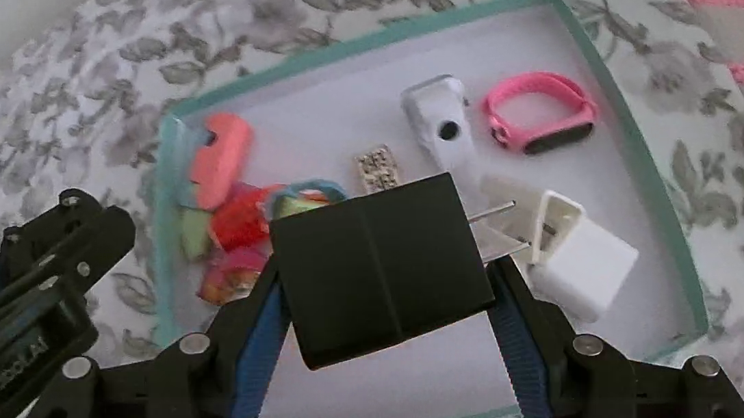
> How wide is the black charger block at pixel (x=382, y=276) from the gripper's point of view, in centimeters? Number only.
5.0
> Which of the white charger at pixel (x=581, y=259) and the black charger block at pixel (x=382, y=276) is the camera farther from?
white charger
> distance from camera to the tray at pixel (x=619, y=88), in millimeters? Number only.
210
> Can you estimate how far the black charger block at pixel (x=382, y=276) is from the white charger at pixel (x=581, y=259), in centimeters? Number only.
12.2
